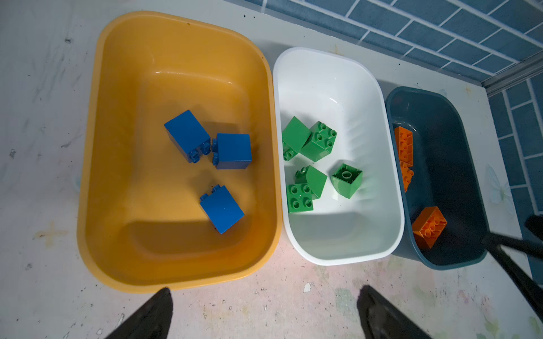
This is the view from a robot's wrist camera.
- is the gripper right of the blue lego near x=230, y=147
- yes
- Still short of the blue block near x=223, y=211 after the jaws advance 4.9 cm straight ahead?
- yes
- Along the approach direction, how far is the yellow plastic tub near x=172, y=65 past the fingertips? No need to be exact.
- Approximately 21 cm.
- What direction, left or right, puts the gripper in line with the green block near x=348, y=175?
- Going by the photo, right.
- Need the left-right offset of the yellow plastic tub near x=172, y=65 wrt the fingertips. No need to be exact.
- 11 cm to the left, roughly.
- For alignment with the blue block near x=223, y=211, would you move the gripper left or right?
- The answer is left.
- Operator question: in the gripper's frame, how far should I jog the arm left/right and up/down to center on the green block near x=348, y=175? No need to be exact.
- The gripper should go 13 cm to the right and 3 cm down.
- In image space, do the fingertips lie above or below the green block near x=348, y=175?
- The fingertips appear below the green block near x=348, y=175 in the shot.
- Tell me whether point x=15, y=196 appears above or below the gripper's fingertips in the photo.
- Point x=15, y=196 appears above the gripper's fingertips in the photo.
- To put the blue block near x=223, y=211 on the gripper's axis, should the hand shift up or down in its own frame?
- To aim directly at the blue block near x=223, y=211, the end effector must shift, in its own frame, down.
